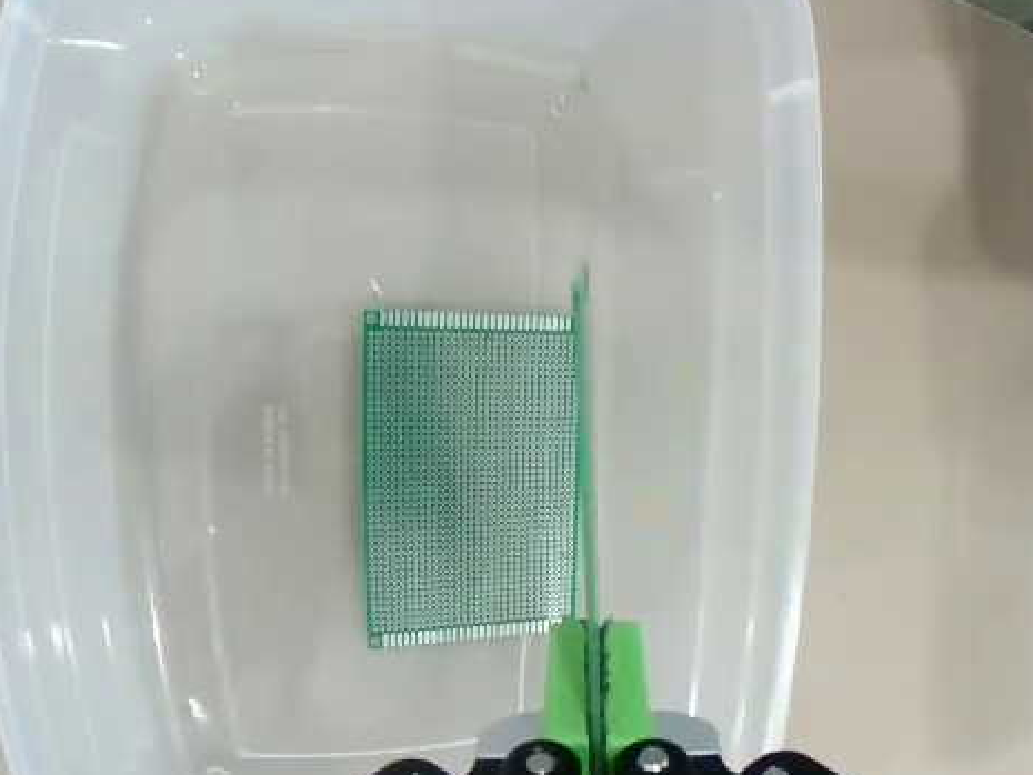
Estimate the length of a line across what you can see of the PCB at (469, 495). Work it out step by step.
Real size ~ 12.0 cm
Edge pixels: (469, 311), (469, 640)
Apparent size = 640 - 311 = 329 px
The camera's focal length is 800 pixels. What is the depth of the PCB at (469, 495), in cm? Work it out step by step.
Distance from the camera = focal length * real size / apparent size = 800 * 12.0 / 329 = 29.2 cm
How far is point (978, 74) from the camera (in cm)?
35.5
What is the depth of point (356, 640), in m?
0.273
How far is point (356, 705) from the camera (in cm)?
27.5
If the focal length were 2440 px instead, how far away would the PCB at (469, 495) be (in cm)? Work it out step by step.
Distance from the camera = focal length * real size / apparent size = 2440 * 12.0 / 329 = 89.0 cm
